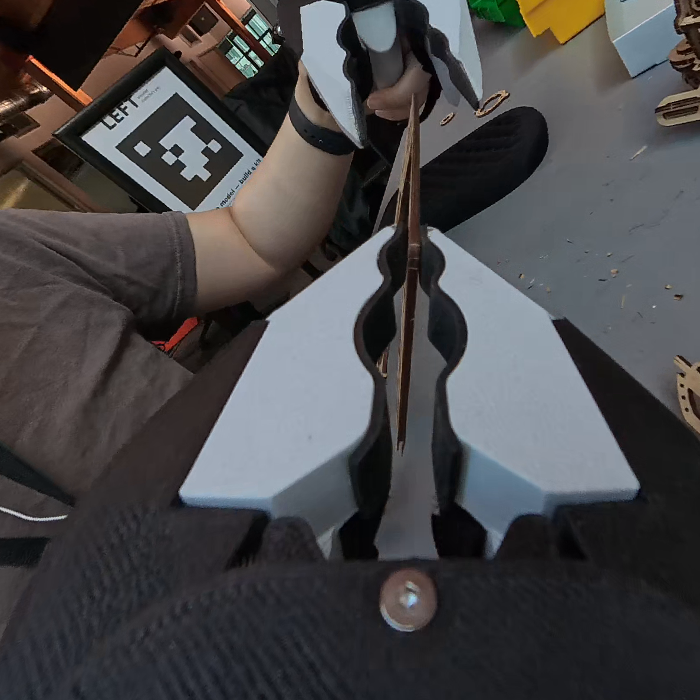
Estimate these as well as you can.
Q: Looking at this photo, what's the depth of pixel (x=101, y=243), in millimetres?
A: About 432 millimetres from the camera.
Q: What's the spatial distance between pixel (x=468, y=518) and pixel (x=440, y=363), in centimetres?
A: It's about 10 centimetres.
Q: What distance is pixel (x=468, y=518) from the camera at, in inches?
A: Estimated at 8 inches.
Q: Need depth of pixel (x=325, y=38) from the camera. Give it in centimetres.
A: Close to 22 centimetres.
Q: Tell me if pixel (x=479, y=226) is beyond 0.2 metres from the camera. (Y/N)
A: Y
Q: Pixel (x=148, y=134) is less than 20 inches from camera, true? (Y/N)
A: N
